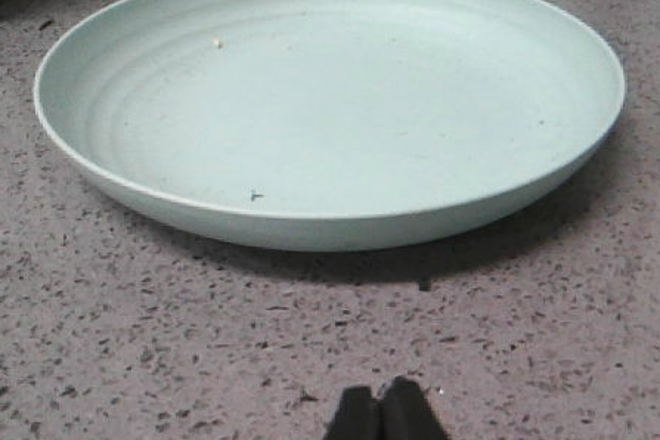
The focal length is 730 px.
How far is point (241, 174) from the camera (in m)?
0.241
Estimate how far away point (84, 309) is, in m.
0.193
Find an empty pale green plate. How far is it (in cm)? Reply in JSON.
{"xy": [325, 95], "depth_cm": 28.7}
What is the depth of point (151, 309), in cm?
19.3
